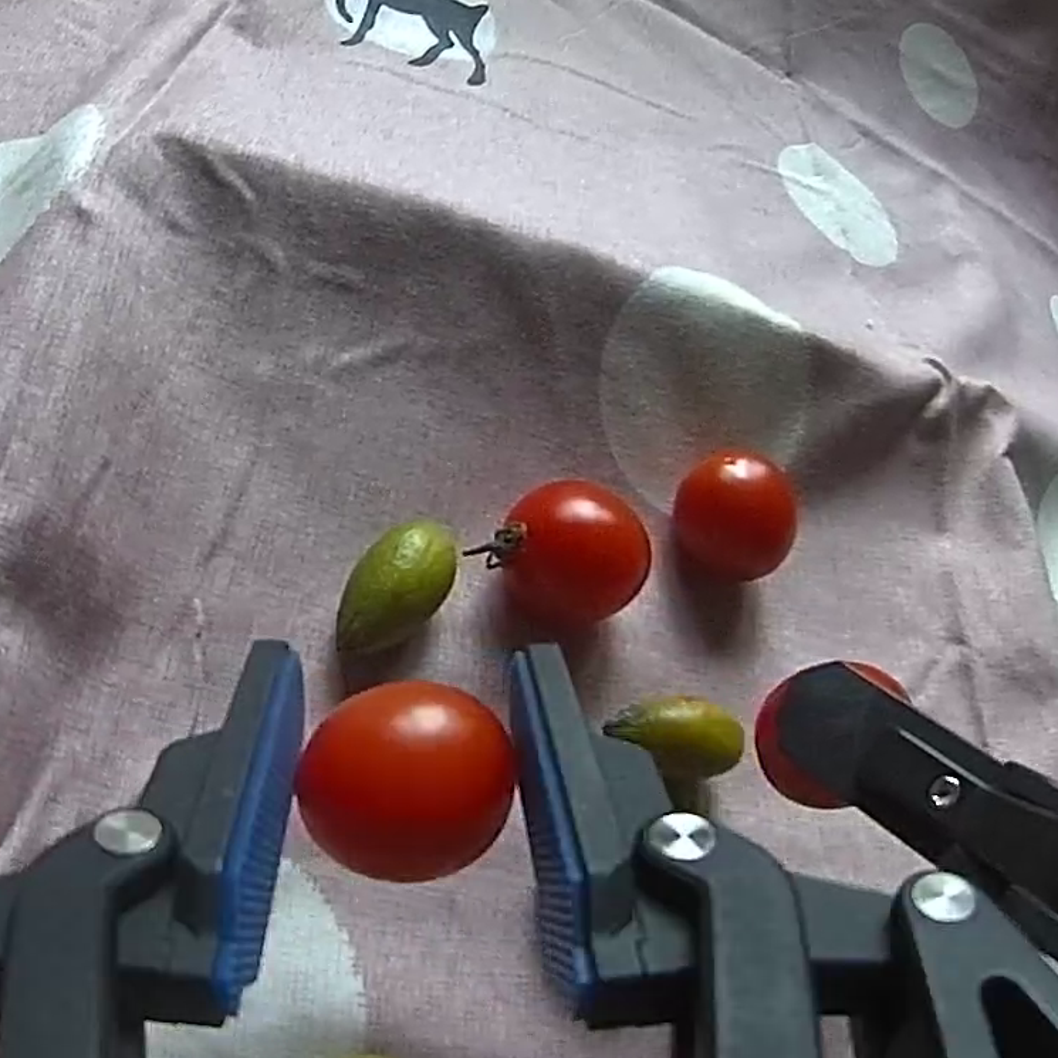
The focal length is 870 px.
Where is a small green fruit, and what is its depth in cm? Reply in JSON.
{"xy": [401, 577], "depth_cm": 16.7}
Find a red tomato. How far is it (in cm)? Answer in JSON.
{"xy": [409, 776], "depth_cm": 10.1}
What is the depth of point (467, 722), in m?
0.108
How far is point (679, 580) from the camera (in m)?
0.207
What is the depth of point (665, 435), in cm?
21.6
